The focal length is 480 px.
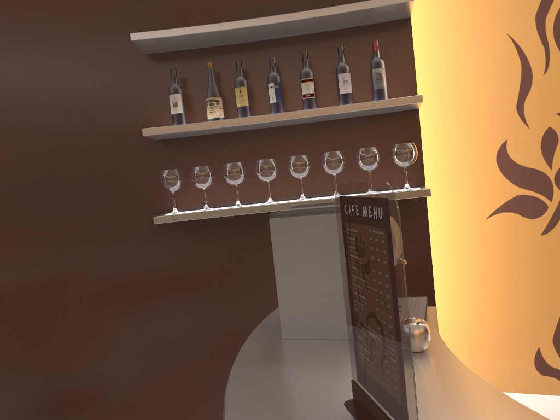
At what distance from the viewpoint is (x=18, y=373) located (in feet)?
8.35

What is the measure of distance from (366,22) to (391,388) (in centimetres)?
205

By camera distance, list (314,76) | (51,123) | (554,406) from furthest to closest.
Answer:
(554,406) → (51,123) → (314,76)

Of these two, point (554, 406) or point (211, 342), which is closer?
point (211, 342)

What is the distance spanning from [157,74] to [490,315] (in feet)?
8.18

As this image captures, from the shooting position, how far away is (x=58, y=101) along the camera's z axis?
250 cm

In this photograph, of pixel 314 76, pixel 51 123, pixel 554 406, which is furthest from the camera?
pixel 554 406

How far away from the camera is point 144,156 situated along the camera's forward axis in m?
2.55

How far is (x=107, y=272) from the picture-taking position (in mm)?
2576

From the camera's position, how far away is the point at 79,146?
8.28 feet

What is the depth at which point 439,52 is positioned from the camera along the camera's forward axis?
307cm

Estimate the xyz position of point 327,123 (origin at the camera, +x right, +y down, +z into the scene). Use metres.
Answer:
(0.24, -0.44, 2.49)

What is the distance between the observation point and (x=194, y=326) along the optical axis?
103 inches

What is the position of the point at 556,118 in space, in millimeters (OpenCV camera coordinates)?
(1636, -538, 2864)

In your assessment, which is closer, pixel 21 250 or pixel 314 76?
pixel 314 76

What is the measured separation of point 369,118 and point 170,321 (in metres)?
1.50

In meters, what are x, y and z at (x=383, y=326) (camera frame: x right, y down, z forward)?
(0.16, 0.18, 0.74)

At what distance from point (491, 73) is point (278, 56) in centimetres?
139

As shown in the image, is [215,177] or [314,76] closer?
[314,76]

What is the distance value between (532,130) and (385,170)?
1.12m

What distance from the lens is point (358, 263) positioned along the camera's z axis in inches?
32.1

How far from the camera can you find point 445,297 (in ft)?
10.5

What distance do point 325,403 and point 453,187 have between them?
2485 millimetres
